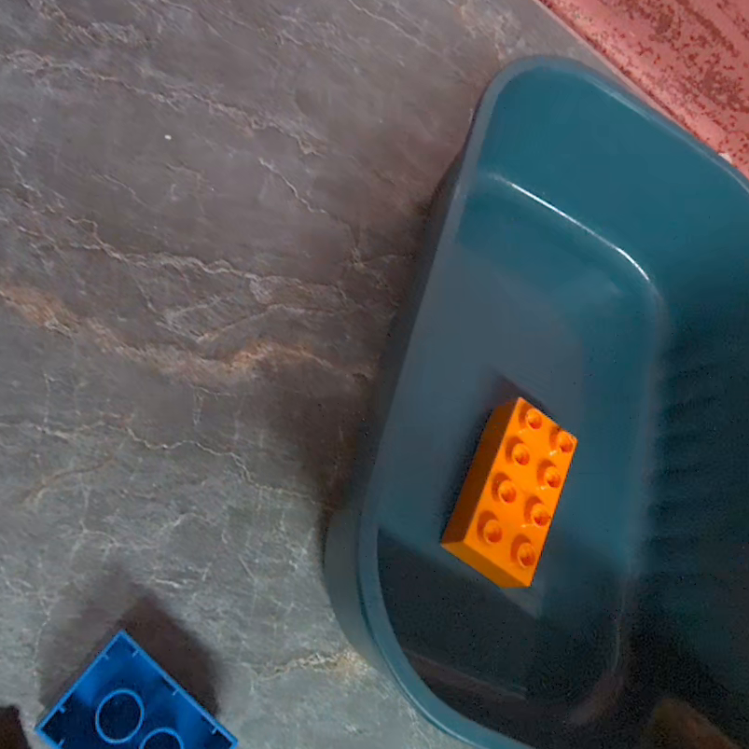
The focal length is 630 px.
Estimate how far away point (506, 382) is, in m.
0.284
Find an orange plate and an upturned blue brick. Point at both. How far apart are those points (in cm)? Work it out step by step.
Orange plate: pixel (512, 493), depth: about 24.5 cm
Upturned blue brick: pixel (137, 736), depth: about 18.4 cm
Difference in the image plane: about 13.8 cm
Depth difference = 24.5 - 18.4 = 6.1 cm
Straight-line distance = sqrt(difference in the image plane^2 + depth difference^2) = sqrt(13.8^2 + 6.1^2) = 15.1 cm
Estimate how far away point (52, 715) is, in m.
0.174
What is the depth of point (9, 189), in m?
0.227
